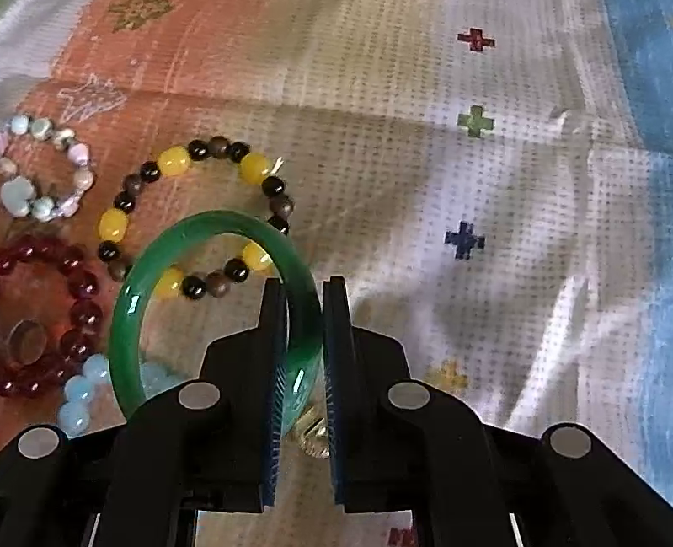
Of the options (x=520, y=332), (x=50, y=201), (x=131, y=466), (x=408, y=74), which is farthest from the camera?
(x=408, y=74)

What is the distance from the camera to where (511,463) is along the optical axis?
0.073 metres

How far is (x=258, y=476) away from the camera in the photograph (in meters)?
0.069

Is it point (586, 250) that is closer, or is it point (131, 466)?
point (131, 466)

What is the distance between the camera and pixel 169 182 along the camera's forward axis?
217mm

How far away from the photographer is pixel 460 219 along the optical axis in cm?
20.7

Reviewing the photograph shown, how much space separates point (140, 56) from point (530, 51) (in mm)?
209

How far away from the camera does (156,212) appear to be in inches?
8.35

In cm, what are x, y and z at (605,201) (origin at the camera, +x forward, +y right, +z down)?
(20.5, 11.9, -2.7)

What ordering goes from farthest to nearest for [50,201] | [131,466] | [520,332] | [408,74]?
[408,74], [50,201], [520,332], [131,466]

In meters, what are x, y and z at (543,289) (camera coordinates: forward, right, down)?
(0.194, 0.081, 0.009)

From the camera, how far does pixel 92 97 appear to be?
0.772 feet

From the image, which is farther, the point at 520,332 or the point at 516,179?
the point at 516,179

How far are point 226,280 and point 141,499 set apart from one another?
0.144 m

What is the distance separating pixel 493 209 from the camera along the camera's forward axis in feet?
0.685

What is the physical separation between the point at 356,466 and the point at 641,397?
6.33 inches

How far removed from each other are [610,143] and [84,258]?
0.243 meters

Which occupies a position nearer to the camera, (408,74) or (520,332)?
(520,332)

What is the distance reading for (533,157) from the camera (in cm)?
21.5

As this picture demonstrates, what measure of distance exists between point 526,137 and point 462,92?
0.038 metres

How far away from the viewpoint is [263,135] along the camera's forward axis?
0.733 feet

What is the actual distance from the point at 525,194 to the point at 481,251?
0.111ft

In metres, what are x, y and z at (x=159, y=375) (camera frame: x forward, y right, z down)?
(0.185, -0.065, 0.040)
